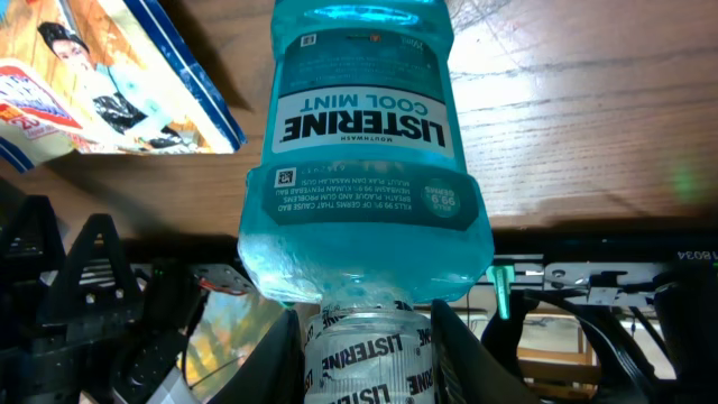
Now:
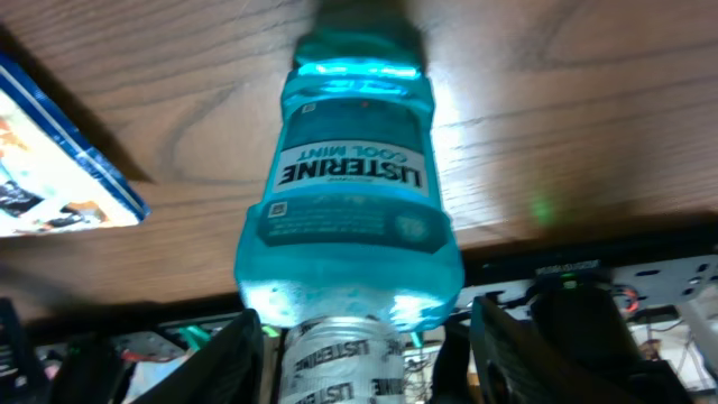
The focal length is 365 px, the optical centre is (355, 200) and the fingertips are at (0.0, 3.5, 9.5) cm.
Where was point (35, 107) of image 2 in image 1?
[144, 10]
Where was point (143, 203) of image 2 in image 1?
[239, 131]
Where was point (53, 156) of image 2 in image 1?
[159, 70]
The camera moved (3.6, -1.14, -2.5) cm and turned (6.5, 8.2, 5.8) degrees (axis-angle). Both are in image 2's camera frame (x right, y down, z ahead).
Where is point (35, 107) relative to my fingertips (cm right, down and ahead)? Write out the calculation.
Same point in image 1: (144, 10)
Lens distortion: small
Corrected for the turn = (144, 10) rotated by (-6.5, -8.2, -5.8) degrees = (63, 69)
Parallax in y = 69 - 107 = -38 px
Pixels from centre = 69 - 200 = -131 px
Depth = (focal length * move down - pixels from centre * move ahead) / parallax = (365 * (-1.14) - (-131) * (-2.5)) / (-38) = (-416.1 - 327.5) / (-38) = -743.6 / (-38) = 19.6 cm
Right of the camera ~ -17.4 cm
Down from the camera ~ -5.1 cm
Offset = (right, down, depth) - fingertips = (-17.4, -5.1, 19.6) - (0.0, 3.5, 9.5) = (-17.4, -8.6, 10.1) cm
Between the fingers? no
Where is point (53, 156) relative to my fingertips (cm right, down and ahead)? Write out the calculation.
Same point in image 1: (159, 70)
Lens distortion: small
Corrected for the turn = (159, 70) rotated by (-6.5, -8.2, -5.8) degrees = (82, 129)
Parallax in x = 82 - 53 = 29 px
Pixels from centre = 82 - 355 = -273 px
Depth = (focal length * move right - pixels from centre * move ahead) / parallax = (365 * 3.6 - (-273) * (-2.5)) / 29 = (1314 - 682.5) / 29 = 631.5 / 29 = 21.8 cm
Right of the camera ~ -18.3 cm
Down from the camera ~ -2.6 cm
Offset = (right, down, depth) - fingertips = (-18.3, -2.6, 21.8) - (0.0, 3.5, 9.5) = (-18.3, -6.1, 12.3) cm
Between the fingers? no
